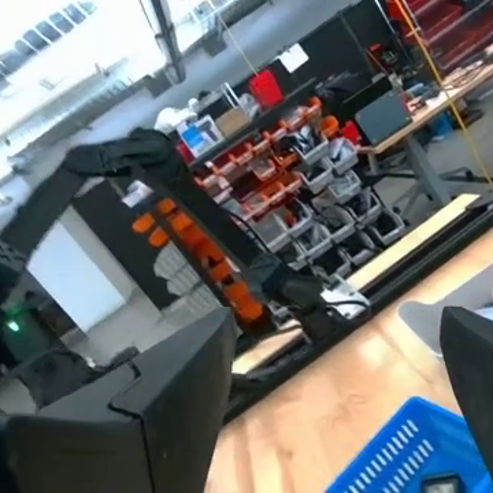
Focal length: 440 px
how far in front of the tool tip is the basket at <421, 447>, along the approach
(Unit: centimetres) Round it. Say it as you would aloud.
twenty-two centimetres
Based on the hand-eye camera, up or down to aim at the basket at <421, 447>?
down
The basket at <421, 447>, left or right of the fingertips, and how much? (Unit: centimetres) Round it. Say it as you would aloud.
eleven centimetres right
